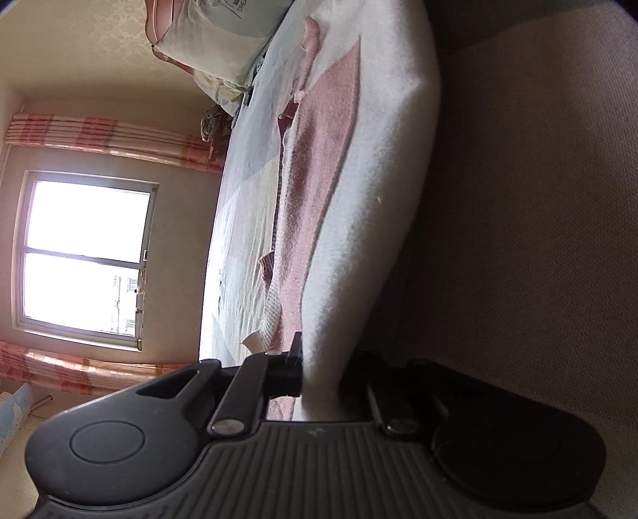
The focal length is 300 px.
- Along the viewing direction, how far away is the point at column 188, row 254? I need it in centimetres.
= 215.9
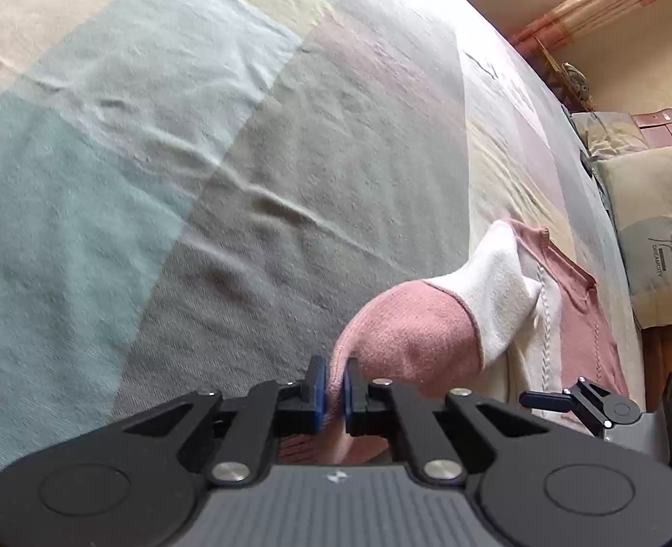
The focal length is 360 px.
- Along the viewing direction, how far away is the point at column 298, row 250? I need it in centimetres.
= 23.2
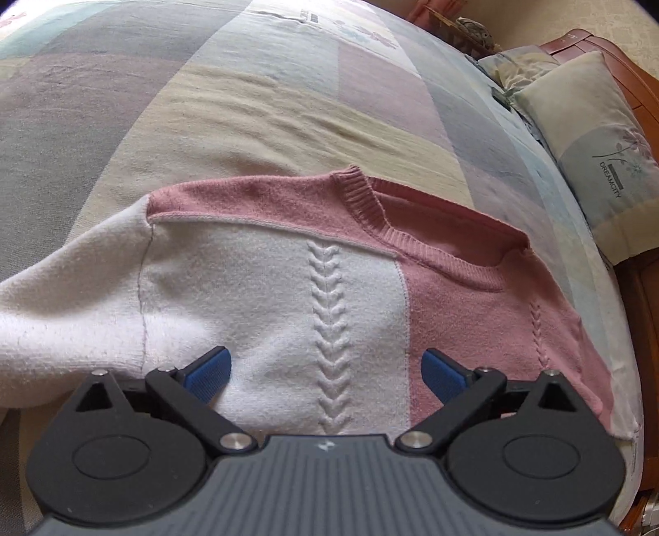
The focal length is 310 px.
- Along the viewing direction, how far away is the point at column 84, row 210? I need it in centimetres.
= 14.5
